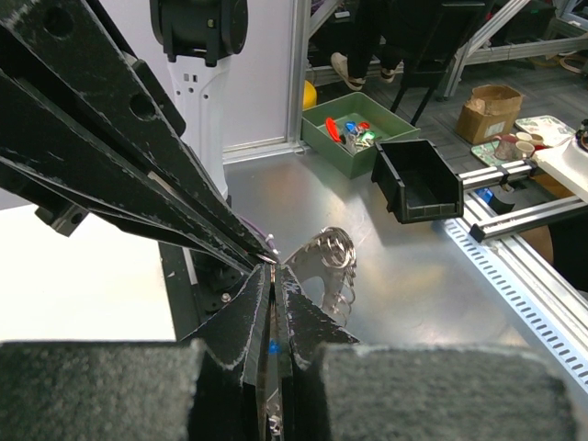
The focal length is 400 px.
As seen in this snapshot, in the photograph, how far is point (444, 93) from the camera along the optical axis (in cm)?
301.7

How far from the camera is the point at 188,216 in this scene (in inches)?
5.70

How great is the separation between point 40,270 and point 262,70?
0.535 m

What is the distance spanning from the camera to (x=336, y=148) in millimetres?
833

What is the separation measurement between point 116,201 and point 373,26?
2.492 metres

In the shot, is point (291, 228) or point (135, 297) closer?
point (135, 297)

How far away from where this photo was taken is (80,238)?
2.231 feet

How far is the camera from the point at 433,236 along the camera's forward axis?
0.739 m

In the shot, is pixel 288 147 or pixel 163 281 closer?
pixel 163 281

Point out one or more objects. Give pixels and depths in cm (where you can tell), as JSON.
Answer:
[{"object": "green bin", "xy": [354, 128], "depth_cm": 96.4}, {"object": "blue key", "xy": [275, 347]}, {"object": "black bin", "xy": [418, 179], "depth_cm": 83.6}]

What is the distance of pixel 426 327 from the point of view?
0.603 meters

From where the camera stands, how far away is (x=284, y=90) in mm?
832

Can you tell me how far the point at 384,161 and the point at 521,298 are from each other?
327mm

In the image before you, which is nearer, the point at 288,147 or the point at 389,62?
the point at 288,147

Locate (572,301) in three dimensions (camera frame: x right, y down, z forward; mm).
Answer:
(451, 132, 653)

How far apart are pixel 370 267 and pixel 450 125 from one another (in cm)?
241.2

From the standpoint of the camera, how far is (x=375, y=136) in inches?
37.11

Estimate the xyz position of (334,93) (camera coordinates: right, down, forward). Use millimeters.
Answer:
(273, -858, 2706)
